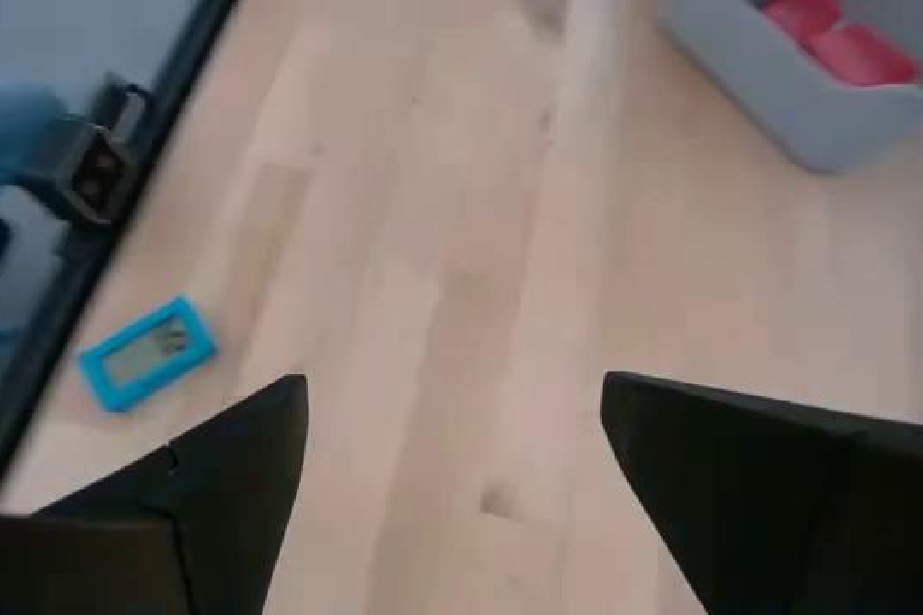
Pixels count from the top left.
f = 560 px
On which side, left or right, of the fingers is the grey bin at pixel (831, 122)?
right
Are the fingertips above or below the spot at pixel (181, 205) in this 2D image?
below
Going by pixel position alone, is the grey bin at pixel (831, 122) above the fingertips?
yes
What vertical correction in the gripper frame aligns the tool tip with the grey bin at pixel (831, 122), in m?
up: 0.044 meters
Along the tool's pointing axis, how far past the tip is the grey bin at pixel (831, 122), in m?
0.263 meters
